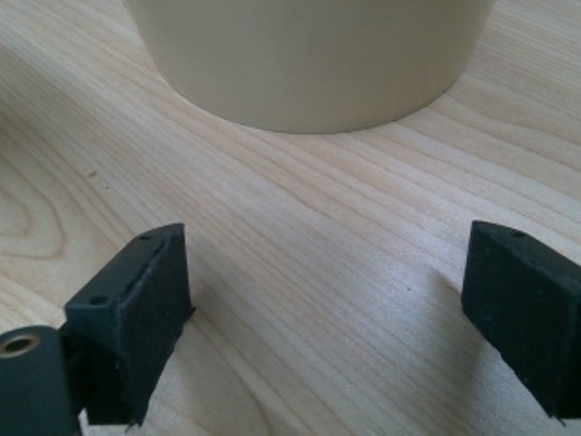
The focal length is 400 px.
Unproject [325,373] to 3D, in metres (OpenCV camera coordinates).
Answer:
(0.009, 0.037, 0.095)

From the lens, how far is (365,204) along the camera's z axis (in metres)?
0.118

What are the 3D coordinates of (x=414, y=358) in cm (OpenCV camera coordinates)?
(3.0, 3.4, 9.6)

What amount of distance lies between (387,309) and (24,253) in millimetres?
101

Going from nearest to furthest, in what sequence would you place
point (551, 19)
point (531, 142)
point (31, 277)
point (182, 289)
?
point (182, 289), point (31, 277), point (531, 142), point (551, 19)

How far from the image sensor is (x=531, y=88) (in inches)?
5.58

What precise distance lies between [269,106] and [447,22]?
2.22 inches

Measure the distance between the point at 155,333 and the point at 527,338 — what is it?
6.6 cm

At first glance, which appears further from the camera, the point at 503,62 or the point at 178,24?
the point at 503,62

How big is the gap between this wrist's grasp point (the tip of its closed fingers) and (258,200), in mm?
24

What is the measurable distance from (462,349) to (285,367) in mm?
44

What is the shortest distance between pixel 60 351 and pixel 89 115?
0.105 metres

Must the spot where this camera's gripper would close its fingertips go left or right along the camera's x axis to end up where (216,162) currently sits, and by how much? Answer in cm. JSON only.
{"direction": "left", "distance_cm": 3.3}

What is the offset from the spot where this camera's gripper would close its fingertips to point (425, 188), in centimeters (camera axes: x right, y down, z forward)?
(3.2, -1.6, 0.9)

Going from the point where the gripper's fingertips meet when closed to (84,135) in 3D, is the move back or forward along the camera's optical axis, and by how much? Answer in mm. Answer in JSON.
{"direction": "forward", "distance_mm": 20}

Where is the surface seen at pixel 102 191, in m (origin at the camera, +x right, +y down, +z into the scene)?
(-0.058, -0.008, 0.121)

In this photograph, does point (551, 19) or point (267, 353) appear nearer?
point (267, 353)

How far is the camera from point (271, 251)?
4.36 inches

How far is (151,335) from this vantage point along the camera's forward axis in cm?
7.0

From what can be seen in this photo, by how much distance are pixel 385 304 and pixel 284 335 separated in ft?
0.091

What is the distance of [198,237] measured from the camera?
0.113 m

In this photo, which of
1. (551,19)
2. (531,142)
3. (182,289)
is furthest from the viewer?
(551,19)

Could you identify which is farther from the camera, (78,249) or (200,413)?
(78,249)

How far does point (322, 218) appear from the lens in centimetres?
11.6

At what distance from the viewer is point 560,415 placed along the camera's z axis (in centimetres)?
6.2

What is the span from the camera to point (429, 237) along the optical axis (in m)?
0.112

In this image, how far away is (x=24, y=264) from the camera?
109 mm
